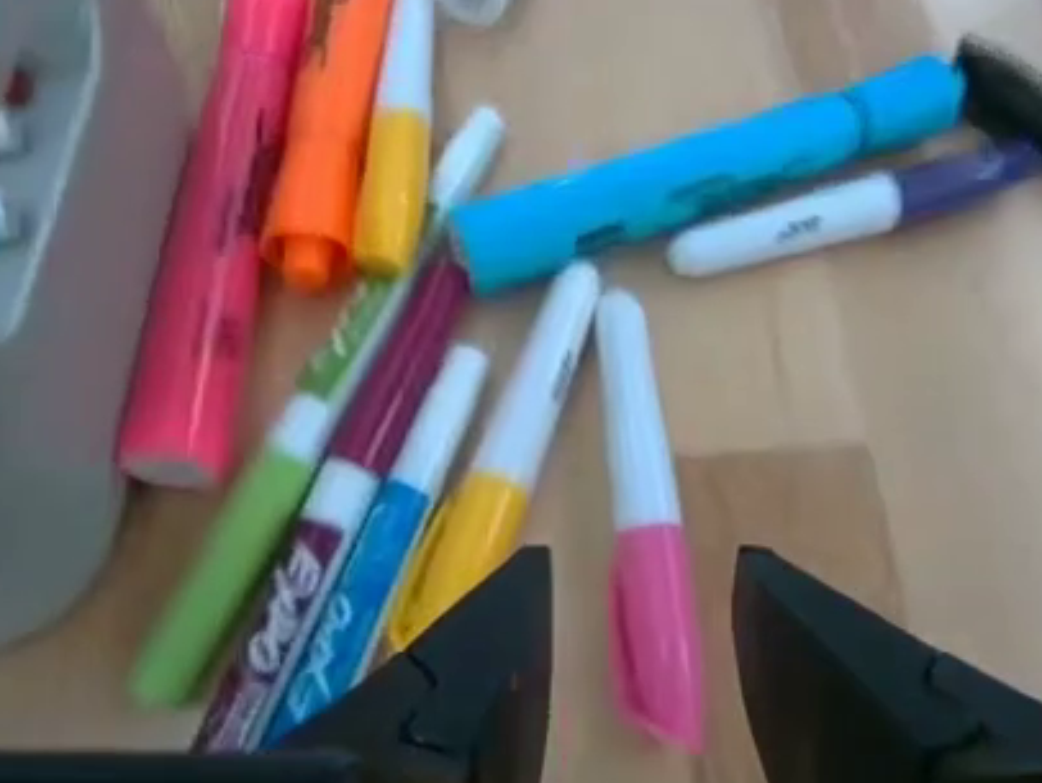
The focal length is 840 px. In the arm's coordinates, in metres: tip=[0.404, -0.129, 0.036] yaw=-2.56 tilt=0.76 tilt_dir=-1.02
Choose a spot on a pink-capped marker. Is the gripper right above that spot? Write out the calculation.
Pink-capped marker: pixel (655, 607)
Going straight down, the gripper lands at: (625, 644)
Offset right in the picture ~ 0.005 m
Offset up in the picture ~ 0.006 m
Picture right, in the arm's axes = (cos(yaw), sin(yaw)) = (cos(-2.56), sin(-2.56)) = (-0.836, -0.549)
Picture up, in the arm's axes = (-sin(yaw), cos(yaw)) = (0.549, -0.836)
Move = offset right * picture right + offset up * picture up = 0.005 * (-0.836, -0.549) + 0.006 * (0.549, -0.836) = (-0.001, -0.008) m
Target = tip + move = (0.404, -0.129) + (-0.001, -0.008) = (0.403, -0.137) m
Distance to move = sqrt((-0.001)**2 + (-0.008)**2) = 0.008 m
Lined up (within 0.02 m)? 0.008 < 0.02, so yes
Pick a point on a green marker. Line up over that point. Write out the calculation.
Green marker: pixel (273, 483)
Going straight down, the gripper lands at: (625, 644)
Offset right in the picture ~ -0.063 m
Offset up in the picture ~ 0.027 m
Picture right, in the arm's axes = (cos(yaw), sin(yaw)) = (cos(-2.56), sin(-2.56)) = (-0.836, -0.549)
Picture up, in the arm's axes = (-sin(yaw), cos(yaw)) = (0.549, -0.836)
Move = offset right * picture right + offset up * picture up = -0.063 * (-0.836, -0.549) + 0.027 * (0.549, -0.836) = (0.067, 0.012) m
Target = tip + move = (0.404, -0.129) + (0.067, 0.012) = (0.471, -0.117) m
Distance to move = sqrt(0.067**2 + 0.012**2) = 0.068 m
Lined up to begin with (within 0.02 m)? 0.068 >= 0.02, so no
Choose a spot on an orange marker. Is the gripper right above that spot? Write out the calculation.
Orange marker: pixel (314, 206)
Going straight down, the gripper lands at: (625, 644)
Offset right in the picture ~ -0.061 m
Offset up in the picture ~ 0.082 m
Picture right, in the arm's axes = (cos(yaw), sin(yaw)) = (cos(-2.56), sin(-2.56)) = (-0.836, -0.549)
Picture up, in the arm's axes = (-sin(yaw), cos(yaw)) = (0.549, -0.836)
Move = offset right * picture right + offset up * picture up = -0.061 * (-0.836, -0.549) + 0.082 * (0.549, -0.836) = (0.096, -0.035) m
Target = tip + move = (0.404, -0.129) + (0.096, -0.035) = (0.500, -0.164) m
Distance to move = sqrt(0.096**2 + (-0.035)**2) = 0.102 m
Lined up (within 0.02 m)? 0.102 >= 0.02, so no
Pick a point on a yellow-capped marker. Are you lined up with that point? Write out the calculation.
Yellow-capped marker: pixel (399, 137)
Going straight down, the gripper lands at: (625, 644)
Offset right in the picture ~ -0.045 m
Offset up in the picture ~ 0.100 m
Picture right, in the arm's axes = (cos(yaw), sin(yaw)) = (cos(-2.56), sin(-2.56)) = (-0.836, -0.549)
Picture up, in the arm's axes = (-sin(yaw), cos(yaw)) = (0.549, -0.836)
Move = offset right * picture right + offset up * picture up = -0.045 * (-0.836, -0.549) + 0.100 * (0.549, -0.836) = (0.093, -0.059) m
Target = tip + move = (0.404, -0.129) + (0.093, -0.059) = (0.497, -0.188) m
Distance to move = sqrt(0.093**2 + (-0.059)**2) = 0.110 m
Lined up (within 0.02 m)? 0.110 >= 0.02, so no
